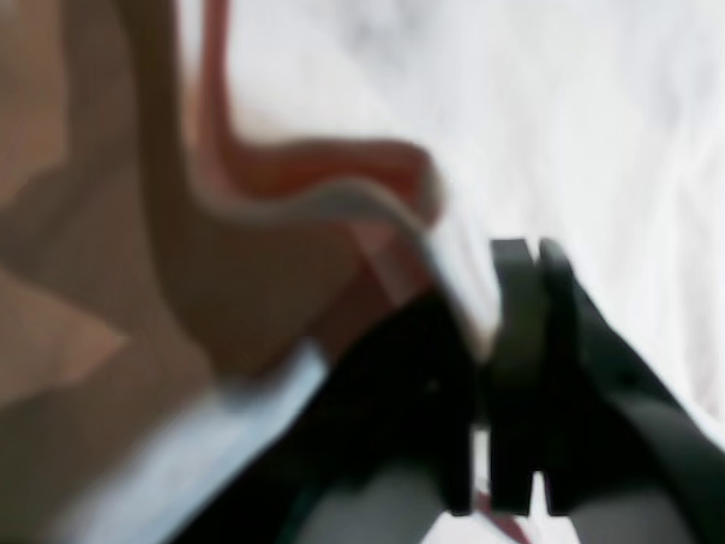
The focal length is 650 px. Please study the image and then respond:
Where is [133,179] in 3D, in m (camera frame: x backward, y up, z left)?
(-0.108, 0.014, 0.033)

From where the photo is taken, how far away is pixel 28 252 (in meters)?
0.105

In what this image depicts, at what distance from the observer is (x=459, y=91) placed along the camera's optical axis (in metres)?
0.147

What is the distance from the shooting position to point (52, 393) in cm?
10.5

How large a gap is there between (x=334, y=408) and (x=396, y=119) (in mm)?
74

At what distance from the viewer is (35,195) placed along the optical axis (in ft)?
0.348

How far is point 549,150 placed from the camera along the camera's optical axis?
16.2 centimetres

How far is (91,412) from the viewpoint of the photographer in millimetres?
107

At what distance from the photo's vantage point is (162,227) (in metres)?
0.109

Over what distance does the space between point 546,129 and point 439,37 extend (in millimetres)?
37

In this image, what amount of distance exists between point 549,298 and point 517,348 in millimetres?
10

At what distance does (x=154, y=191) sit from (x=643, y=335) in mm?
137

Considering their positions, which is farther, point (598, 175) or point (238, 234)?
point (598, 175)

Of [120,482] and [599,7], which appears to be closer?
[120,482]

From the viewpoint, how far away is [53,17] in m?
0.107

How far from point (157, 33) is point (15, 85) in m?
0.021

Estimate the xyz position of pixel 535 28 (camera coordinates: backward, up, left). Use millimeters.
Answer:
(-161, 61, -43)

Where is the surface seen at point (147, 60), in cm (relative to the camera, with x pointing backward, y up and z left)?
(-10.8, 3.1, 3.1)

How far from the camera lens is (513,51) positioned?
0.156 metres

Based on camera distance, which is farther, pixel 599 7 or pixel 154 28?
pixel 599 7
